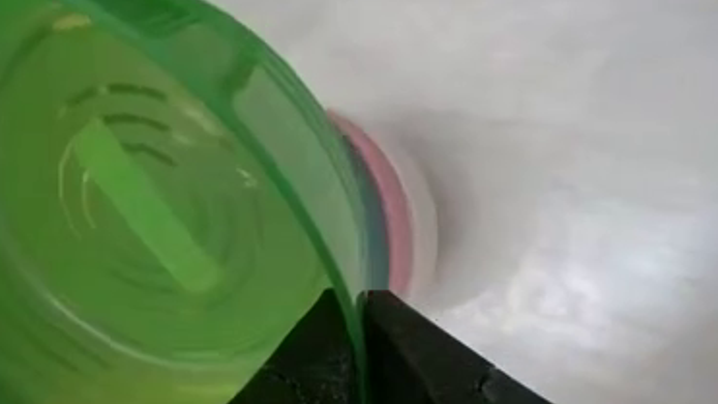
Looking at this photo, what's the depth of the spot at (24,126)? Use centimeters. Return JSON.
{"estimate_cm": 13.4}
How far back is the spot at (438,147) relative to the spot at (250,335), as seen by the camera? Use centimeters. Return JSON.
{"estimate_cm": 24.8}
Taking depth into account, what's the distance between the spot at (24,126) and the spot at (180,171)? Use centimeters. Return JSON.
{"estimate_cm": 3.7}
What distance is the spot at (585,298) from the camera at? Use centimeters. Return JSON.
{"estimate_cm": 34.9}
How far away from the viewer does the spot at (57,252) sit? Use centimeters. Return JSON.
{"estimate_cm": 14.5}
